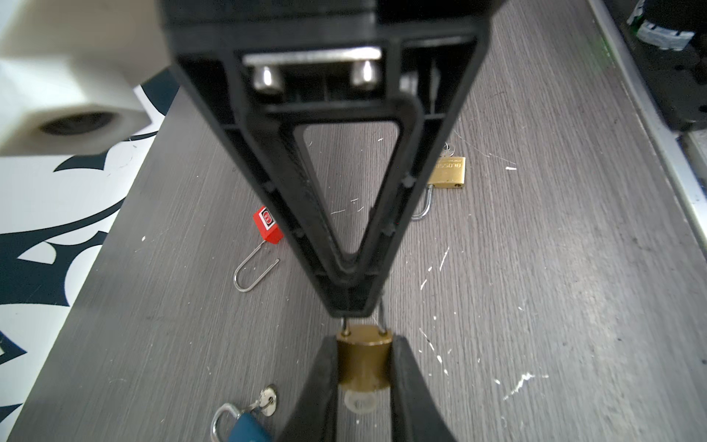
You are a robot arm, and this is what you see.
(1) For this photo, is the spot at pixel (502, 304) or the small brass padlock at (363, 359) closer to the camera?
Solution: The small brass padlock at (363, 359)
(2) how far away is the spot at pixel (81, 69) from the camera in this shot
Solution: ~6.9 centimeters
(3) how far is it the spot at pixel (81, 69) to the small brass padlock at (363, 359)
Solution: ~11.4 centimeters
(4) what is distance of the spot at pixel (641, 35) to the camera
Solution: ~21.4 centimeters
